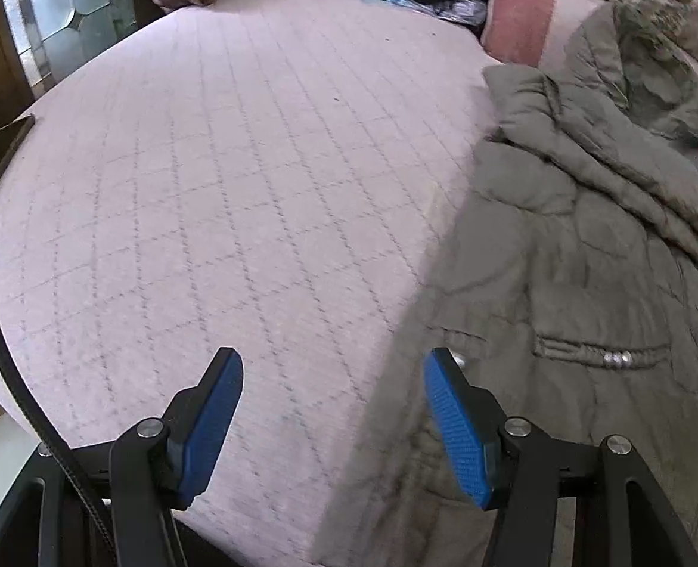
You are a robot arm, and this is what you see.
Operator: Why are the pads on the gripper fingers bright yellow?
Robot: They're blue, not yellow.
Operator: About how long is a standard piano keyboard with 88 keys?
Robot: About 1.2 metres (4 feet).
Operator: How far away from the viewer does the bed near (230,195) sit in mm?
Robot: Roughly 268 millimeters.
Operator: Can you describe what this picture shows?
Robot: A gripper with two fingers is held over a pale pink quilted surface that looks like a bed, with a grey-green padded garment lying on the right.
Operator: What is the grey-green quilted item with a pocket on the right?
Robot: It looks like a padded jacket or similar garment.
